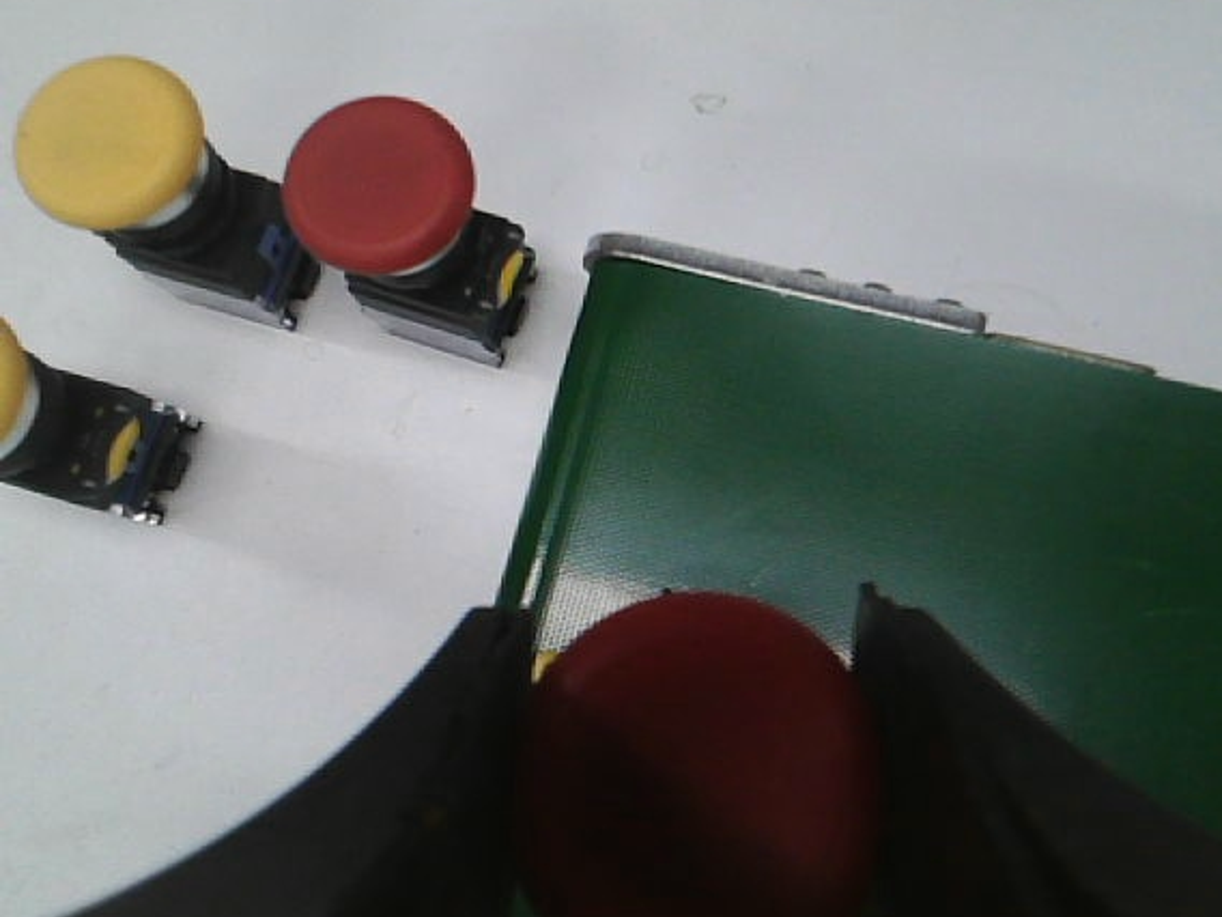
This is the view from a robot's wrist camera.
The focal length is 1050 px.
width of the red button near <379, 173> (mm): 38
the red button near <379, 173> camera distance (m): 0.21
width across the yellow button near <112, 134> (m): 0.04
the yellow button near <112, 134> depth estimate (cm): 21
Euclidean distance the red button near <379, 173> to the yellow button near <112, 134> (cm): 6
